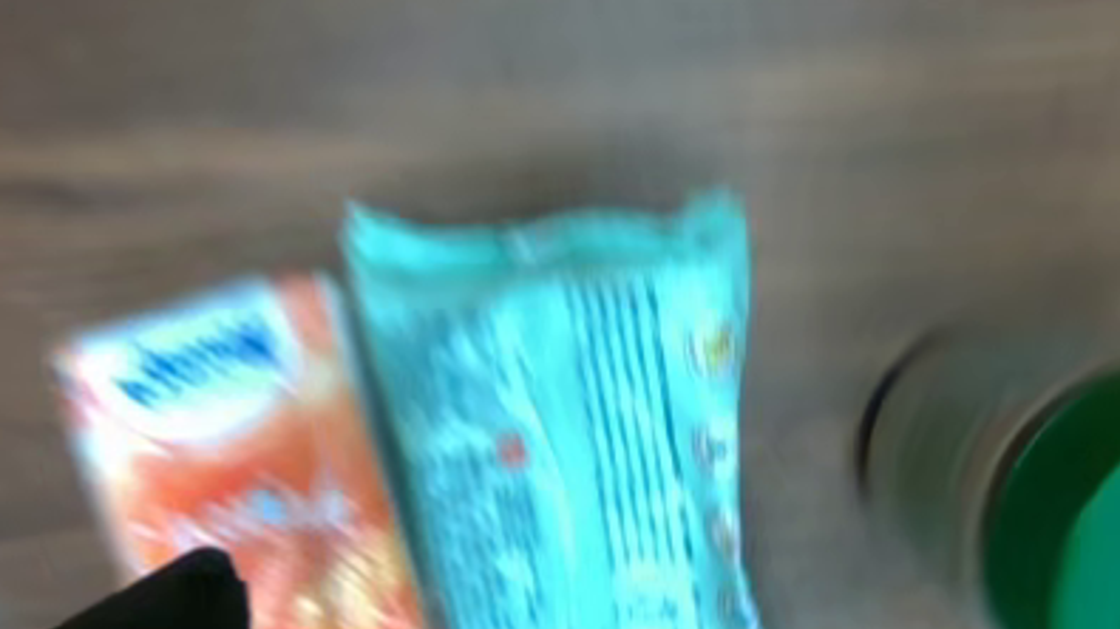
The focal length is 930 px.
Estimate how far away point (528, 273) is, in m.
0.174
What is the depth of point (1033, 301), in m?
0.216
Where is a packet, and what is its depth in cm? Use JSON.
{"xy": [554, 327], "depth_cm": 16.9}
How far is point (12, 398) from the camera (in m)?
0.188
